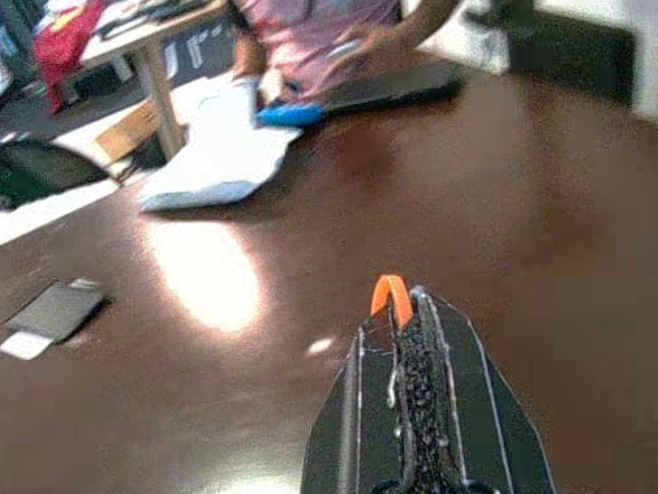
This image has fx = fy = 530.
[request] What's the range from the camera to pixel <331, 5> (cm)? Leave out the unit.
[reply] 102.2
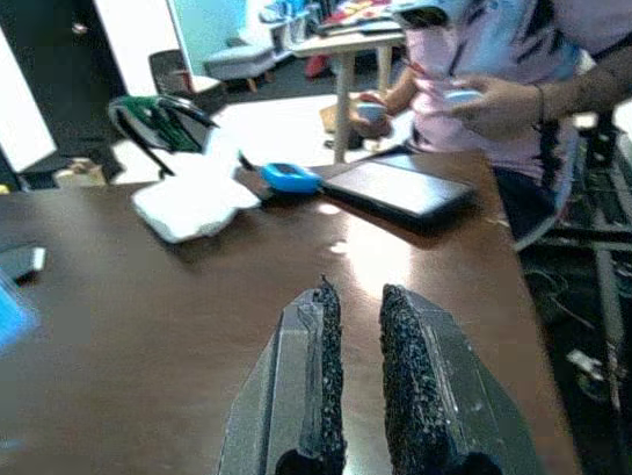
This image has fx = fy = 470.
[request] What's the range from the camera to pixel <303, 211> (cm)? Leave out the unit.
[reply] 49.1
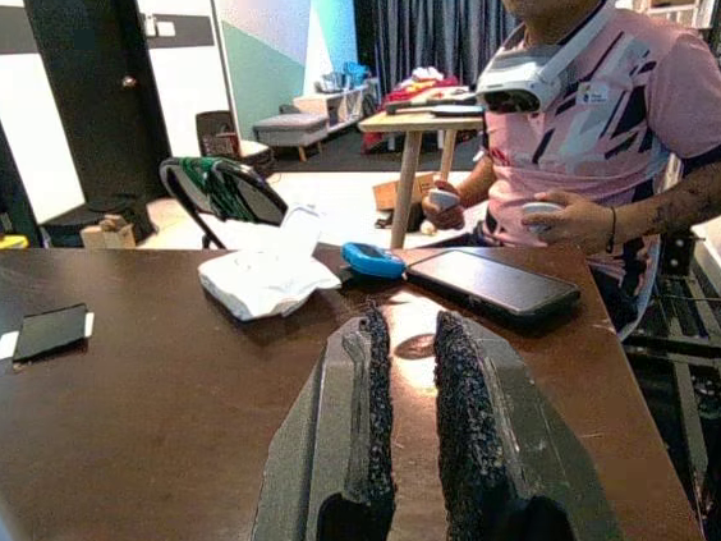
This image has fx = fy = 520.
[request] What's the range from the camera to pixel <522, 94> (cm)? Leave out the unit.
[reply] 89.4
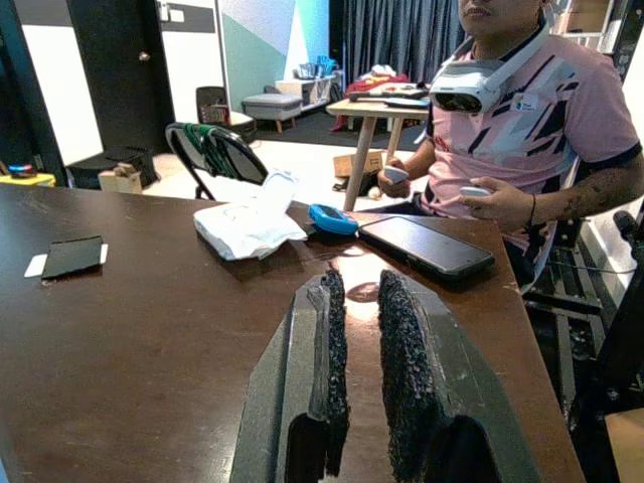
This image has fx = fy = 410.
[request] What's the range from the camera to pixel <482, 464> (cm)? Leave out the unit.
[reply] 6.2
